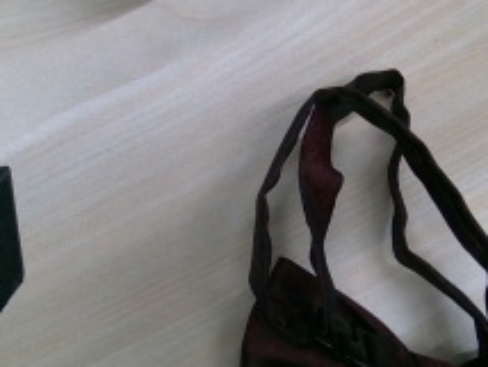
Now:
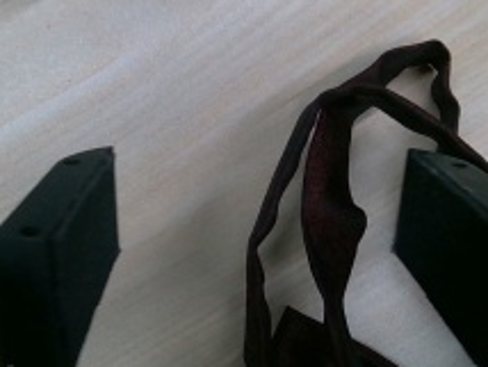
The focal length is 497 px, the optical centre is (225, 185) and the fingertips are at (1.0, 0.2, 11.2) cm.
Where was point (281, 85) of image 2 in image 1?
[285, 95]
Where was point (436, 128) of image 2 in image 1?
[398, 126]
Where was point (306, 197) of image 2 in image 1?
[303, 159]
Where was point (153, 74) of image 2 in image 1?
[191, 78]
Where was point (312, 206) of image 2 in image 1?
[307, 165]
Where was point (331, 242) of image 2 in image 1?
[319, 192]
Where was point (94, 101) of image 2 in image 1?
[146, 94]
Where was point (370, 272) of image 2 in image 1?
[342, 238]
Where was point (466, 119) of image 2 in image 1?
[416, 131]
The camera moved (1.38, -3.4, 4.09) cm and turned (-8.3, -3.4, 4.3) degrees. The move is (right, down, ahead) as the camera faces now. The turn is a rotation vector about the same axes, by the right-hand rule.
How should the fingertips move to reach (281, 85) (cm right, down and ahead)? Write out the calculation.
Same point in image 1: (285, 95)
Lens distortion: small
Corrected for the turn = (285, 95) rotated by (8.3, 3.4, -4.3) degrees = (308, 11)
Parallax in y = 11 − 85 = -74 px
Pixels from centre = 11 − 185 = -174 px
Depth = (focal length × move down − pixels from centre × move ahead) ÷ parallax = (497 × (-3.4) − (-174) × 4.09) ÷ (-74) = (-1689.8 − (-711.66)) ÷ (-74) = -978.14 ÷ (-74) = 13.2 cm
Right of the camera = (x − centre x) × depth ÷ focal length = (281 − 225) × 13.2 ÷ 497 = 1.5 cm
Down from the camera = (y − centre y) × depth ÷ focal length = (85 − 185) × 13.2 ÷ 497 = -2.7 cm
From the fingertips = (right, down, depth) − fingertips = (1.5, -2.7, 13.2) − (1.0, 0.2, 11.2) = (0.5, -2.9, 2.0) cm
Is that point where the fingertips would close? no
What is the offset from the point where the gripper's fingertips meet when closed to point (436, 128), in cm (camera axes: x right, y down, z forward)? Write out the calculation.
Same point in image 1: (398, 126)
Lens distortion: small
Corrected for the turn = (398, 126) rotated by (8.3, 3.4, -4.3) degrees = (430, 34)
Parallax in y = 34 − 128 = -94 px
Pixels from centre = 34 − 185 = -151 px
Depth = (focal length × move down − pixels from centre × move ahead) ÷ parallax = (497 × (-3.4) − (-151) × 4.09) ÷ (-94) = (-1689.8 − (-617.59)) ÷ (-94) = -1072.21 ÷ (-94) = 11.4 cm
Right of the camera = (x − centre x) × depth ÷ focal length = (436 − 225) × 11.4 ÷ 497 = 4.8 cm
Down from the camera = (y − centre y) × depth ÷ focal length = (128 − 185) × 11.4 ÷ 497 = -1.3 cm
From the fingertips = (right, down, depth) − fingertips = (4.8, -1.3, 11.4) − (1.0, 0.2, 11.2) = (3.8, -1.5, 0.2) cm
Is that point where the fingertips would close? maybe
